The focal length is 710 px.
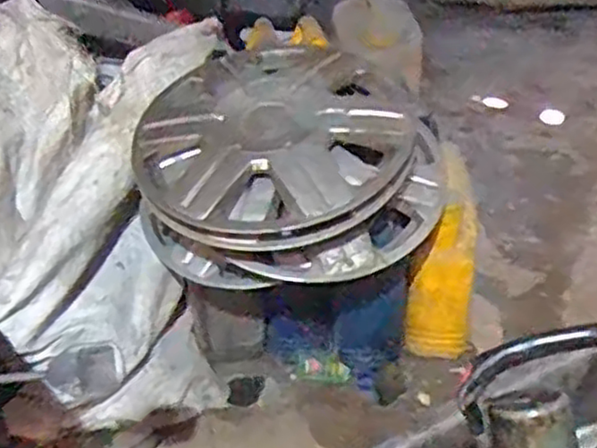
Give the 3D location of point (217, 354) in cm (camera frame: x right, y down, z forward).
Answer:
(-12.1, 19.4, 104.1)

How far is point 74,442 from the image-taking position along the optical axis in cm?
96.2

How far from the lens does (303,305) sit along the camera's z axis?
3.483 ft

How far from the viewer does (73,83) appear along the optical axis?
0.953 m

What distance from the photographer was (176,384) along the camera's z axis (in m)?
1.007

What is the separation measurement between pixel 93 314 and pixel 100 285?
3.9 cm

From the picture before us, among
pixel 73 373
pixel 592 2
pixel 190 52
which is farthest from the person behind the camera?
pixel 592 2

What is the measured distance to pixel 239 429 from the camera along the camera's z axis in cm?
99.7

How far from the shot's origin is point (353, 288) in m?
1.064

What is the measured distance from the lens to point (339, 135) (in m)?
0.830

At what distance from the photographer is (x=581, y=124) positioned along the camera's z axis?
1583 millimetres

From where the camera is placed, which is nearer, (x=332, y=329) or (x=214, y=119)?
(x=214, y=119)

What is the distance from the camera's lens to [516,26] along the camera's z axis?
1.954m

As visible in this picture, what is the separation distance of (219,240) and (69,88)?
0.336 m

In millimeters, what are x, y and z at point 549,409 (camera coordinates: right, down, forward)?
(74, 55, 217)

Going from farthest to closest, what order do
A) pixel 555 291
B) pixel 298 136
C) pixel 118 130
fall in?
pixel 555 291 → pixel 118 130 → pixel 298 136

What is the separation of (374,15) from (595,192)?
1.722 ft

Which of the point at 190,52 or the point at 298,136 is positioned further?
the point at 190,52

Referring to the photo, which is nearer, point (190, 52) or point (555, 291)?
point (190, 52)

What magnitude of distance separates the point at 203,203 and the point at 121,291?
0.233 meters

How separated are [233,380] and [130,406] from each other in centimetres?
15.6

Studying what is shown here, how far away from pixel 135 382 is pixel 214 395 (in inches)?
4.69

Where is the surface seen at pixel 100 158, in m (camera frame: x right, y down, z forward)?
(-0.255, -0.084, 0.894)
